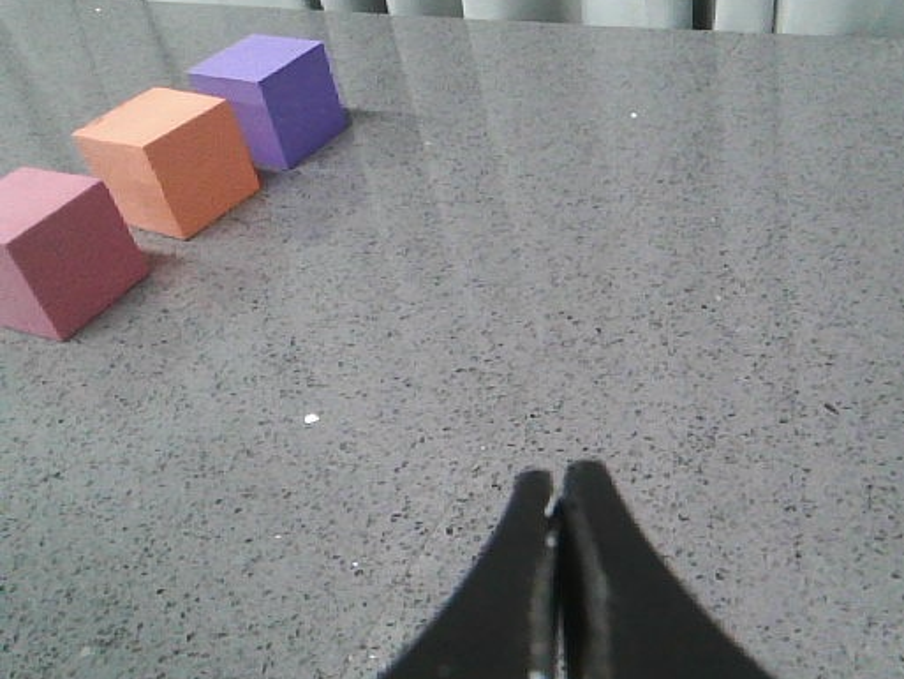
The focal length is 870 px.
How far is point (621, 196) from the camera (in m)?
0.477
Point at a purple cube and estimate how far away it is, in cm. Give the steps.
Position in the image: (275, 78)
Edge pixels: (241, 41), (317, 148)
Size in the image = √((317 − 241)² + (148 − 41)²) = 131 px
Actual size ≈ 8.1 cm
Distance from the camera = focal length × actual size / size in the image = 870 × 8.1 / 131 = 53.8 cm
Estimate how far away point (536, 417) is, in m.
0.353
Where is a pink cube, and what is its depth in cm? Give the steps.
Position in the image: (73, 258)
Edge pixels: (74, 175), (74, 334)
Size in the image = 334 − 175 = 159 px
Actual size ≈ 7.9 cm
Distance from the camera = focal length × actual size / size in the image = 870 × 7.9 / 159 = 43.2 cm
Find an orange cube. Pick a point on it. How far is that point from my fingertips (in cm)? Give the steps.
Where the fingertips would meet: at (580, 533), depth ≈ 11.7 cm
Orange cube: at (170, 156), depth ≈ 47.0 cm
Forward = object depth − fingertip depth = 47.0 − 11.7 = 35.3 cm
Right of the fingertips ≈ -21.2 cm
Down from the fingertips ≈ -10.7 cm
Total distance = √(forward² + right² + down²) = √(35.3² + (-21.2)² + (-10.7)²) = 42.5 cm
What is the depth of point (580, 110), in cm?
56.3
